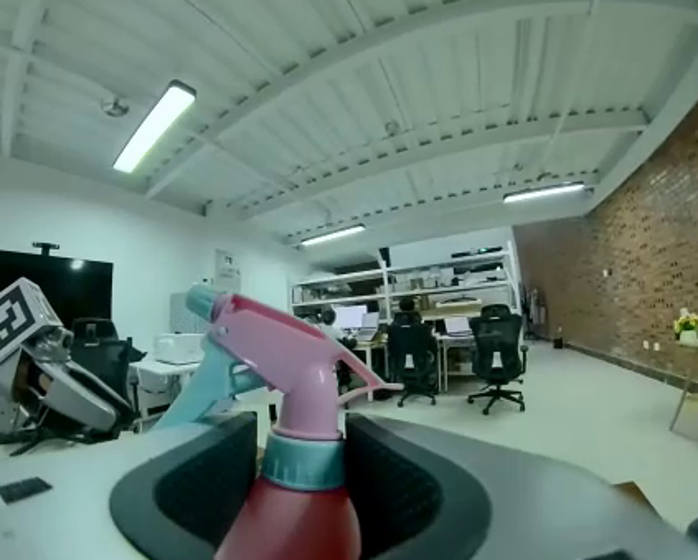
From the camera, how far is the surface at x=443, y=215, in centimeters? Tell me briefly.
In this image, the depth of the surface at x=443, y=215 is roughly 405.4 cm.
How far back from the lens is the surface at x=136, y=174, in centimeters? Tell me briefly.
Looking through the camera, the surface at x=136, y=174 is about 212.8 cm away.
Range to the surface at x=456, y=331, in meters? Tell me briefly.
The camera sees the surface at x=456, y=331 at a depth of 3.245 m.
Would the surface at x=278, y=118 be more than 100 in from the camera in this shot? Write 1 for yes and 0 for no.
0
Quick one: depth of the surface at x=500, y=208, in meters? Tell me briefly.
In this image, the depth of the surface at x=500, y=208 is roughly 3.708 m.
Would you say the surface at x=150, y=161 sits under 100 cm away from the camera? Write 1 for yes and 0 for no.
0
